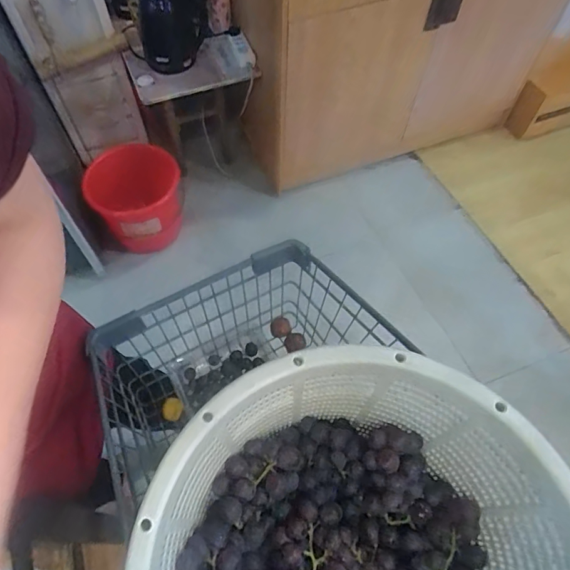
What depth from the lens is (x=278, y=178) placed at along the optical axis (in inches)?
60.66

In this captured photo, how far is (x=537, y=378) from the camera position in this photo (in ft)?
4.256

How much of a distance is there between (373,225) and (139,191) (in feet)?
2.488

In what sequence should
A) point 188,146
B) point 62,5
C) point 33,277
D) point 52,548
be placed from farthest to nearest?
point 188,146, point 62,5, point 52,548, point 33,277

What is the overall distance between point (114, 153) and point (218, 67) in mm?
405

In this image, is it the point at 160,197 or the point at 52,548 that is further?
the point at 160,197

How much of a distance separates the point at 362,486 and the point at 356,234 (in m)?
1.065

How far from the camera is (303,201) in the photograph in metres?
1.567

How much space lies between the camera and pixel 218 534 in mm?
435

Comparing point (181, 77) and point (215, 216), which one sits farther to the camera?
point (215, 216)

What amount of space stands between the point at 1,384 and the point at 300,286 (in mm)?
555

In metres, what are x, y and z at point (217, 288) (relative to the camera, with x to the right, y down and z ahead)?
(-0.108, 0.006, 0.682)

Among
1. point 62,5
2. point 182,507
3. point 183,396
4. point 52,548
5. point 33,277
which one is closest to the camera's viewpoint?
point 33,277

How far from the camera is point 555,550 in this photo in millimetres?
406

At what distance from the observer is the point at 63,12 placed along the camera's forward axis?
121.6 centimetres

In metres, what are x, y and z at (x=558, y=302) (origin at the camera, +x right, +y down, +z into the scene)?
(0.847, 0.057, 1.404)

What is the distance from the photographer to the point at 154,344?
0.701m

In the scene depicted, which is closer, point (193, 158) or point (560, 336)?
point (560, 336)

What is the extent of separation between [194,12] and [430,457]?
1.238 metres

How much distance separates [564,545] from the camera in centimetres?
39.8

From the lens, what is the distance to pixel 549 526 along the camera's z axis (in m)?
0.410

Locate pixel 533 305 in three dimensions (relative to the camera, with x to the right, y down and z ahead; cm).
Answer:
(73.2, 6.4, 132.7)

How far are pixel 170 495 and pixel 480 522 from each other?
1.143ft
